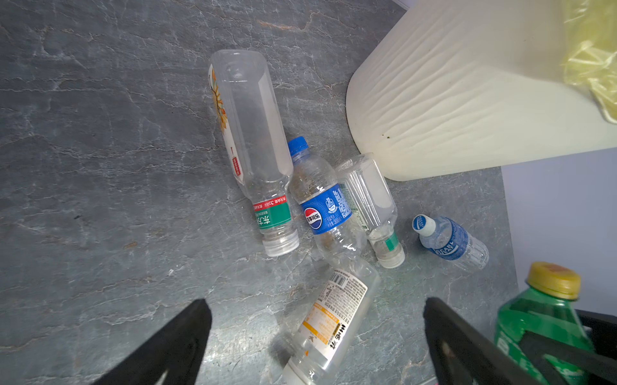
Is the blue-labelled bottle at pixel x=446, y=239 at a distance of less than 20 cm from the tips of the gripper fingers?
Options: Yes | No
No

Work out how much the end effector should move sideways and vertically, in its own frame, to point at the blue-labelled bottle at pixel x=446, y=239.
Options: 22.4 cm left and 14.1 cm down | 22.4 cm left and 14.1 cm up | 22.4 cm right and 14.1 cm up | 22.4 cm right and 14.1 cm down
22.4 cm right and 14.1 cm down

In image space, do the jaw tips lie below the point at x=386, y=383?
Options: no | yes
no

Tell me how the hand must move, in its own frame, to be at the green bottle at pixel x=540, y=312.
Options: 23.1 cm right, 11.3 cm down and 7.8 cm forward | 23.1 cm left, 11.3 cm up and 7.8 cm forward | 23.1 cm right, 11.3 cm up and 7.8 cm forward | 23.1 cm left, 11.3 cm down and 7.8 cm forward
23.1 cm right, 11.3 cm down and 7.8 cm forward

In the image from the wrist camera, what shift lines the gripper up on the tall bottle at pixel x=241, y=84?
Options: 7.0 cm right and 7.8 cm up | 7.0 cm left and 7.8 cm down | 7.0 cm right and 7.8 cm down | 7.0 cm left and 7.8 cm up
7.0 cm left and 7.8 cm up

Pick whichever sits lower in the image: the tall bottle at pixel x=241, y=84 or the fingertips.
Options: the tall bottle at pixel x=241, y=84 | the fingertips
the fingertips

